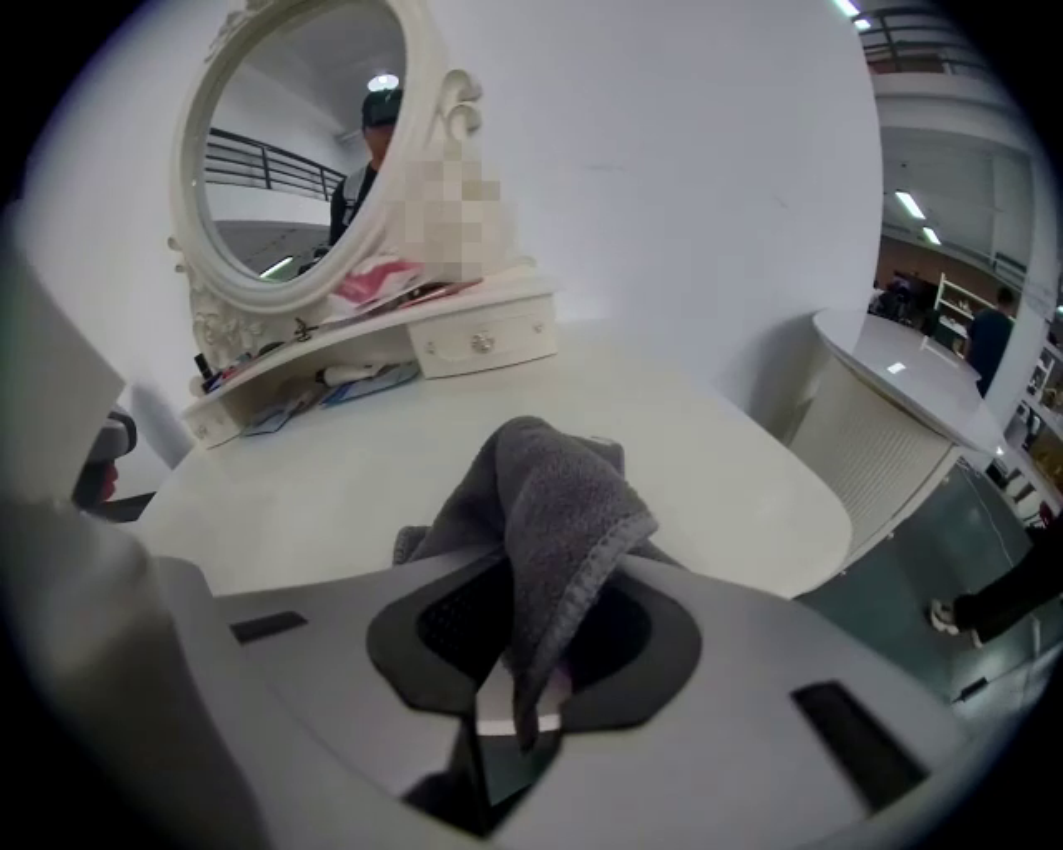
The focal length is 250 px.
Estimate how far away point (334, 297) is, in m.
0.250
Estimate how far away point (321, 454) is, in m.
0.209
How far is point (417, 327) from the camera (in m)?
0.261
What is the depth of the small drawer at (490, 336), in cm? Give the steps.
Actual size ≈ 16.7 cm
Endpoints: (416, 352), (553, 324)
Apparent size = √((553 − 416)² + (352 − 324)²) = 140 px
Depth = focal length × actual size ÷ apparent size = 250 × 16.7 ÷ 140 = 29.8 cm
